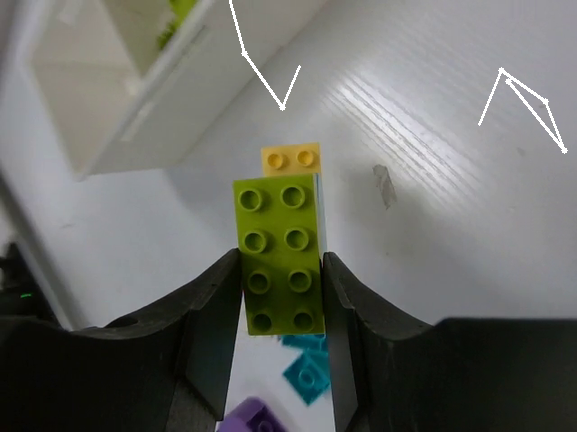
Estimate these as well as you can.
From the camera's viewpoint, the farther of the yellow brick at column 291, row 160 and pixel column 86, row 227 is pixel column 86, row 227.
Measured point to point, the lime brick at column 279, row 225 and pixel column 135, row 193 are 12.1 inches apart.
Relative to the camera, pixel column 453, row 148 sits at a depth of 8.8 inches.
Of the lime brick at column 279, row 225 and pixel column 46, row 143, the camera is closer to the lime brick at column 279, row 225.
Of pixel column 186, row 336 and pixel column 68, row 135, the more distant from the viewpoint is pixel column 68, row 135.
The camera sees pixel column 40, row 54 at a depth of 12.3 inches.
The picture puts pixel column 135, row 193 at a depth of 15.3 inches.
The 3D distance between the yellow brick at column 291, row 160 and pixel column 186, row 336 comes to 3.6 inches.
